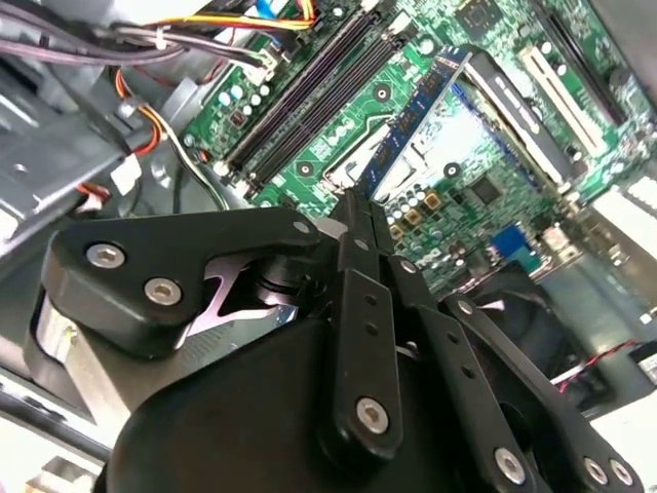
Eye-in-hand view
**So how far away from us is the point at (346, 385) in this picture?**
2.6 in

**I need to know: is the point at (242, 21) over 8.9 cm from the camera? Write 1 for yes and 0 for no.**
1

